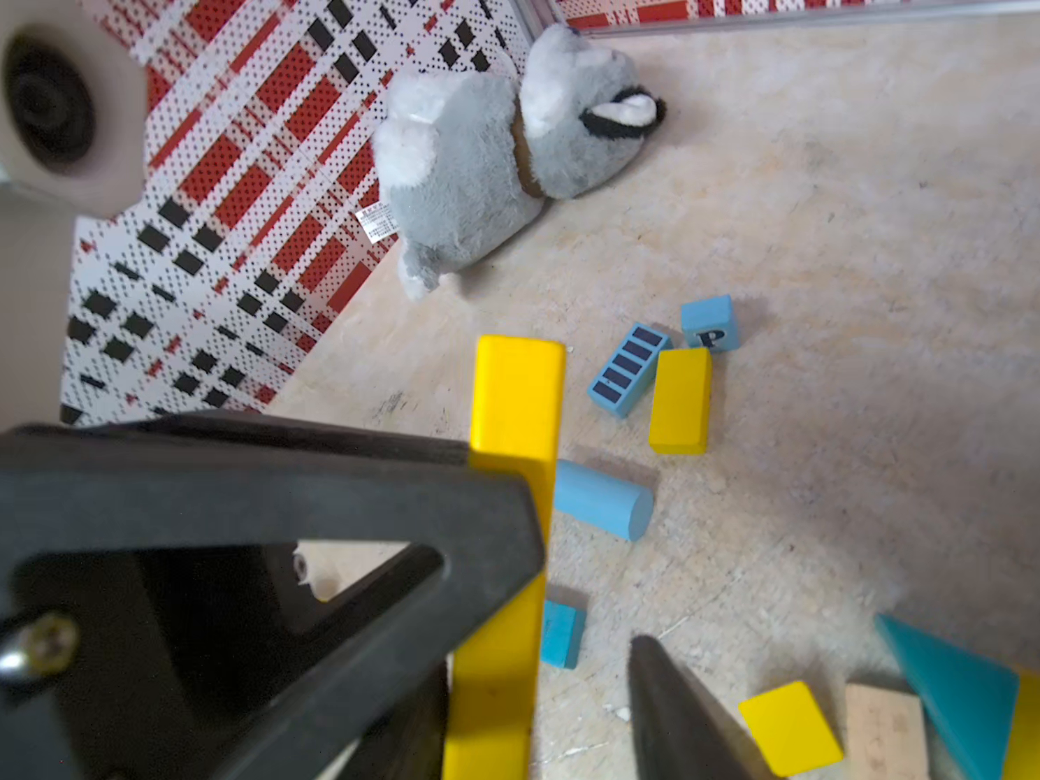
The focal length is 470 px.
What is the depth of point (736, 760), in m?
0.06
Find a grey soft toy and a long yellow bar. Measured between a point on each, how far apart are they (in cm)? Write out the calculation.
Grey soft toy: at (479, 149), depth: about 37.4 cm
Long yellow bar: at (521, 368), depth: about 8.1 cm
Offset in the image plane: about 19.2 cm
Depth offset = 37.4 - 8.1 = 29.3 cm
Total distance = sqrt(offset in the image plane^2 + depth offset^2) = sqrt(19.2^2 + 29.3^2) = 35.0 cm
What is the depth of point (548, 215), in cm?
43.8
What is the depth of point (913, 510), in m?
0.21
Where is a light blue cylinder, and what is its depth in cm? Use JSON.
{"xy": [614, 504], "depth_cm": 25.7}
